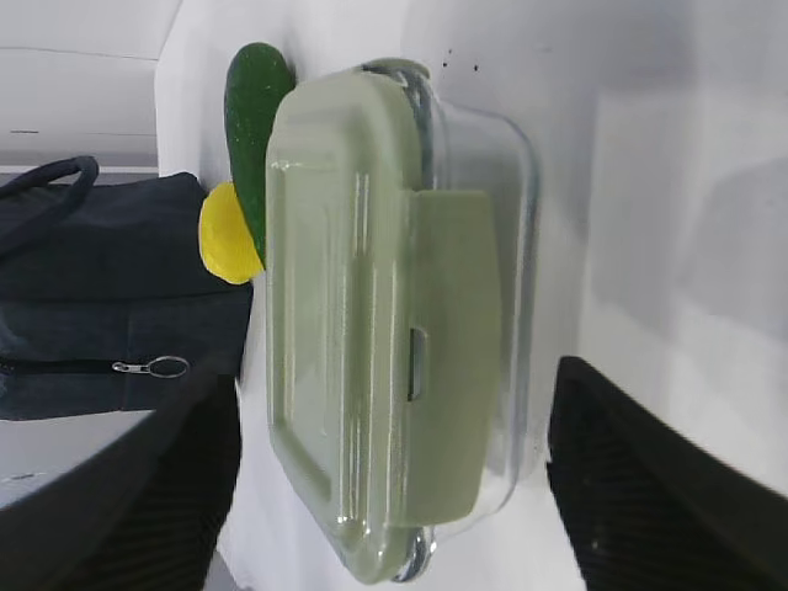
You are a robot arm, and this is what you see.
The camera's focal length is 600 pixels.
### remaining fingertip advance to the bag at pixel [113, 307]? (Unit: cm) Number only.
29.1

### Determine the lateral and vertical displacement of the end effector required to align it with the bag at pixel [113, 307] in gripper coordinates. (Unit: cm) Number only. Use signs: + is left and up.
(+19.3, -12.9)

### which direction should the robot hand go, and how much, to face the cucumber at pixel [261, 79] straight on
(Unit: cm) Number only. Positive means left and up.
(+6.7, +3.1)

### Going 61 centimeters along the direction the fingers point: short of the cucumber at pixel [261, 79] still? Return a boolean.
false

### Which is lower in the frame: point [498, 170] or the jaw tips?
the jaw tips

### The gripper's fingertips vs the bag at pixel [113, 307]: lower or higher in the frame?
lower

